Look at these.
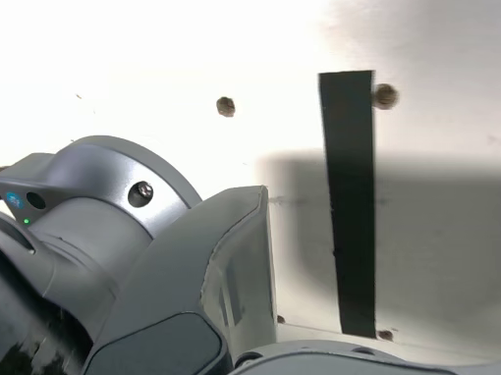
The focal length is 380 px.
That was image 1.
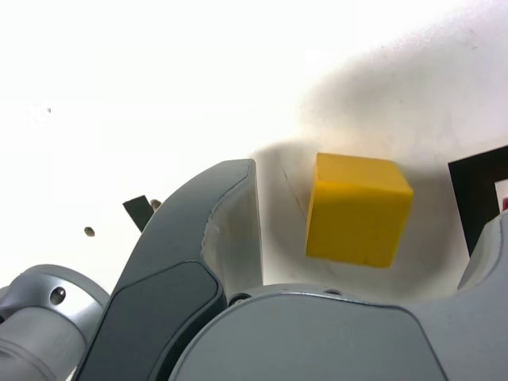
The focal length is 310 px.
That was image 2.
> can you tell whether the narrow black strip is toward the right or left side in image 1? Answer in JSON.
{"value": "right"}
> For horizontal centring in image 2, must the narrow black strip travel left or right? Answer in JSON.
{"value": "right"}
